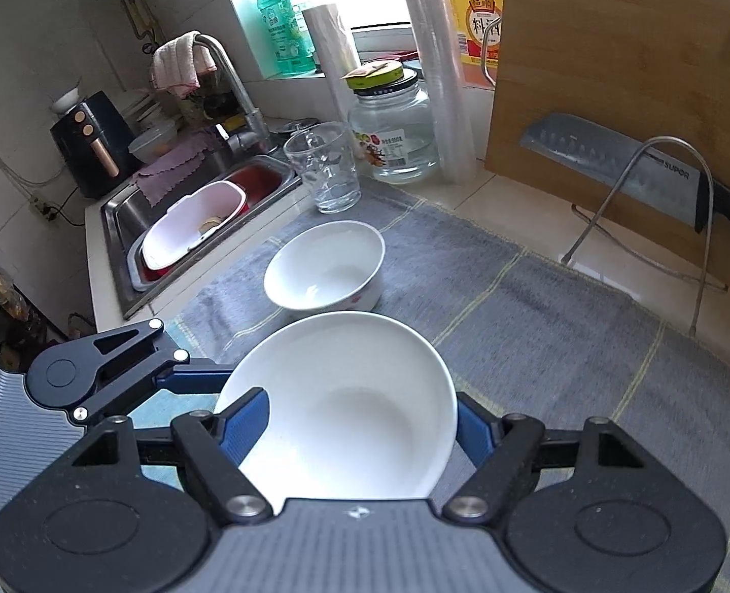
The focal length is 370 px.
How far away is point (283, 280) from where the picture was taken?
34.0 cm

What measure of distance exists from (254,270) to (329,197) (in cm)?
12.5

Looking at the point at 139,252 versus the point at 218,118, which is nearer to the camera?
the point at 139,252

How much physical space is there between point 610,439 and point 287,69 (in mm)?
871

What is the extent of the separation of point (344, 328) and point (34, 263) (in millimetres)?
2014

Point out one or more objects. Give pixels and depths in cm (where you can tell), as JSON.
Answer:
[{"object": "sink", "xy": [193, 205], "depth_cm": 65.3}, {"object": "drinking glass", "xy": [325, 169]}, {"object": "glass jar", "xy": [392, 133]}]

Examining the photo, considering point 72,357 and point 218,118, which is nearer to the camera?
point 72,357

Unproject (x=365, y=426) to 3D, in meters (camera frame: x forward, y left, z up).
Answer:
(0.148, 0.000, -0.053)

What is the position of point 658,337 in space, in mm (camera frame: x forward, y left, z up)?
(239, -242, -32)

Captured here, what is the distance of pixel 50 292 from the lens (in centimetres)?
144.9

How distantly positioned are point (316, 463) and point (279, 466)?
0.052 feet

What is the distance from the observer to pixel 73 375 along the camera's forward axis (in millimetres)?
137

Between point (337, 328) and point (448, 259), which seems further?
point (448, 259)

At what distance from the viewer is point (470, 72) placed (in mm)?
386

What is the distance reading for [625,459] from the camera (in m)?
0.067

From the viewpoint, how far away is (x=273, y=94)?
76.7 cm

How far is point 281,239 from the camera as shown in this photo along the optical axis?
0.450m

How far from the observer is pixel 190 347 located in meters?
0.371
